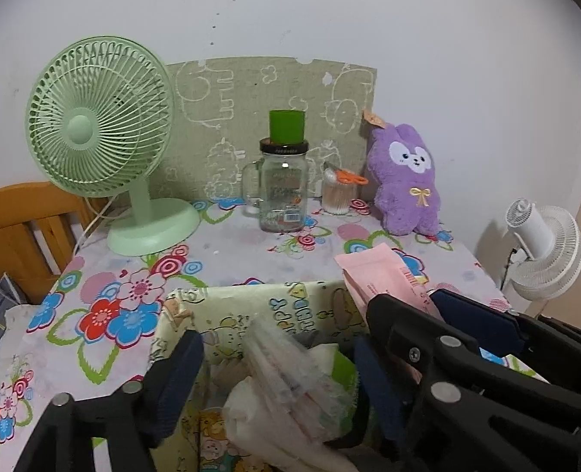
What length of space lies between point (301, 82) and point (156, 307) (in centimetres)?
43.8

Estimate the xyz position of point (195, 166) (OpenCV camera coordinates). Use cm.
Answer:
(-18.7, -14.2, 49.3)

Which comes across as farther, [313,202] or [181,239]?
[313,202]

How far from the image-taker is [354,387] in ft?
0.405

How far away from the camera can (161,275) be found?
0.329 m

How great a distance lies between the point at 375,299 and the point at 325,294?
79mm

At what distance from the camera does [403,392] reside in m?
0.066

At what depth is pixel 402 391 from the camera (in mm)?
67

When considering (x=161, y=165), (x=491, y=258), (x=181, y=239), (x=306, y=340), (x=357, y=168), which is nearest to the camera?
(x=306, y=340)

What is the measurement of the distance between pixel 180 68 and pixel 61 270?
604 millimetres

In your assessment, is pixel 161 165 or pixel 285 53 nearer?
pixel 285 53

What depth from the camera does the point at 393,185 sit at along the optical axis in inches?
16.99

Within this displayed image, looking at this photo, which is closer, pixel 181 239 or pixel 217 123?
pixel 181 239

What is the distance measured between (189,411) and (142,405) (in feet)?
0.345

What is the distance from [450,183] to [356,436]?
0.635 metres

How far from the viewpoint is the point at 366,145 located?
50.8 centimetres

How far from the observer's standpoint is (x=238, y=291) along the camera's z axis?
171 millimetres

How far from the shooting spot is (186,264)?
347mm

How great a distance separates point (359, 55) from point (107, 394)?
0.626 meters

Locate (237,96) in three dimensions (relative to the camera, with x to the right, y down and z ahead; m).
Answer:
(-0.092, -0.259, 0.434)

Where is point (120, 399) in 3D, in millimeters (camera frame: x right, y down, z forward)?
(-53, 49, 58)

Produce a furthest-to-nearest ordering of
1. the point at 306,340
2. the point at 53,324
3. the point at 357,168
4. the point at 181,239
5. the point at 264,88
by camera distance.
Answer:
the point at 357,168 > the point at 264,88 > the point at 181,239 > the point at 53,324 > the point at 306,340

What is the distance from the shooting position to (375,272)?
12.8cm
